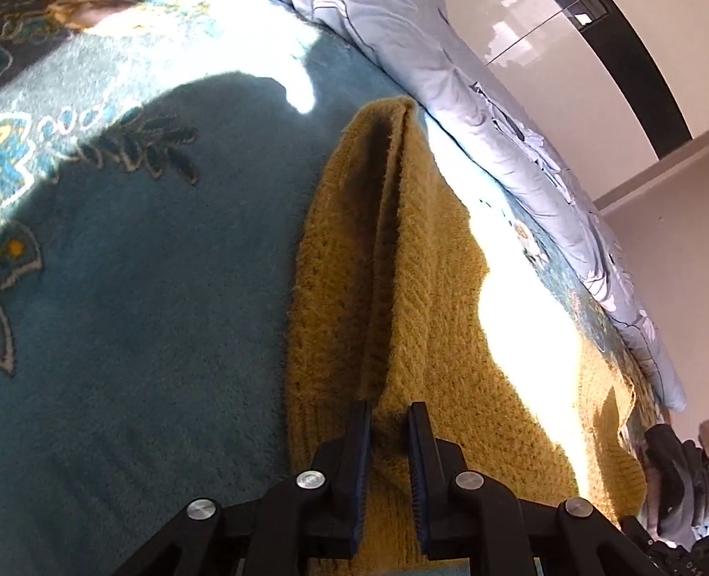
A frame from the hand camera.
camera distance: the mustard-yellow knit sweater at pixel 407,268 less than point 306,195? yes
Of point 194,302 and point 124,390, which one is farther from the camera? point 194,302
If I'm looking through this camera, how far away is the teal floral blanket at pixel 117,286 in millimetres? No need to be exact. 121
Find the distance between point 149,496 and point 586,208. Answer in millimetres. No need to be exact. 1321
